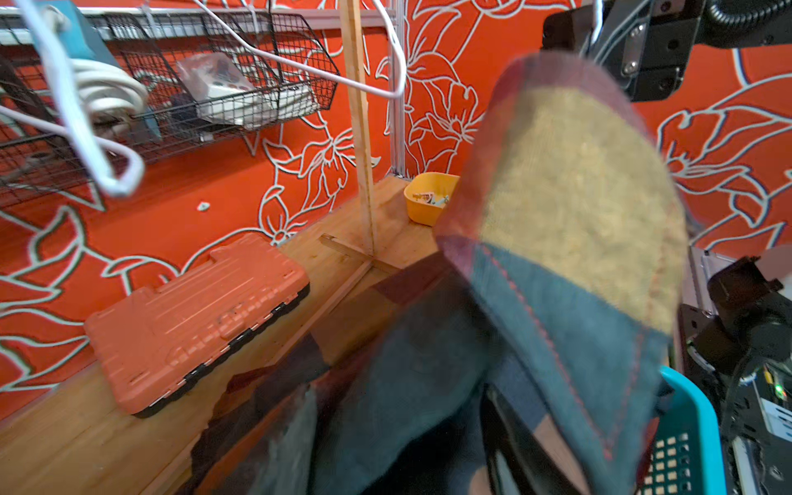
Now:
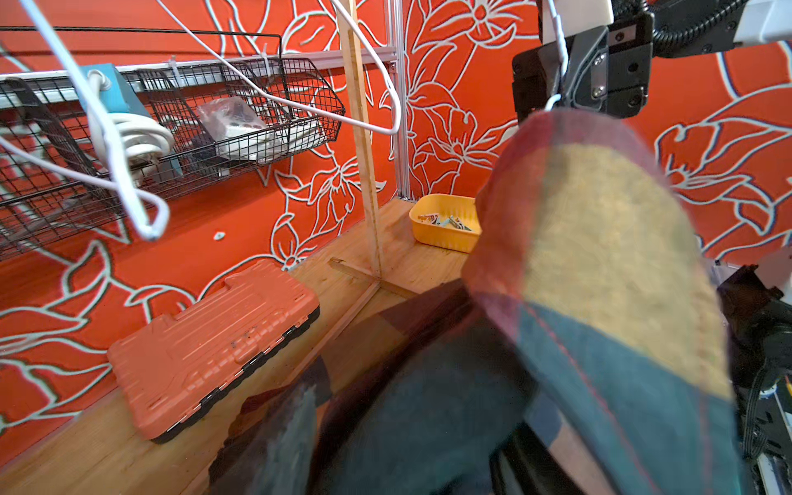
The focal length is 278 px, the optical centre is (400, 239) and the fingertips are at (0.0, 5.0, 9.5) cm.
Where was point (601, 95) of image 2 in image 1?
[632, 72]
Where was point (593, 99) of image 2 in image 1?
[622, 76]
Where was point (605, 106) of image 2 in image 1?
[633, 86]
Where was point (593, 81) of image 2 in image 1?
[626, 55]
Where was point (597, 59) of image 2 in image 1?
[634, 29]
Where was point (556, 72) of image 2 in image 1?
[585, 39]
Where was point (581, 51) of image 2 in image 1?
[618, 18]
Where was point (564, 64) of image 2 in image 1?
[597, 30]
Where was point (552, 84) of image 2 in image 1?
[578, 51]
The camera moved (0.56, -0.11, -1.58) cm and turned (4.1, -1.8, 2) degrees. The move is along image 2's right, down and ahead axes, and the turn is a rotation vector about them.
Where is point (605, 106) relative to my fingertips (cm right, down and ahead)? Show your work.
Match in image 1: (633, 86)
Lens distortion: small, but non-square pixels can throw off triangulation
Depth ≈ 22.5 cm
Right of the camera ≈ 16.6 cm
Down from the camera ≈ -10.1 cm
Offset = (right, down, depth) - fingertips = (16.6, -10.1, 22.5) - (0.0, 5.0, 9.5) = (16.6, -15.1, 13.0) cm
If I closed now, would that point be between the fingertips? no
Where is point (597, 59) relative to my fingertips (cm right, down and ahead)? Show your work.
Match in image 1: (634, 29)
Lens distortion: small, but non-square pixels can throw off triangulation
Depth ≈ 20.8 cm
Right of the camera ≈ 14.8 cm
Down from the camera ≈ -12.7 cm
Offset = (right, down, depth) - fingertips = (14.8, -12.7, 20.8) - (0.0, 5.0, 9.5) = (14.8, -17.7, 11.3) cm
If I closed now, would that point be between the fingertips? no
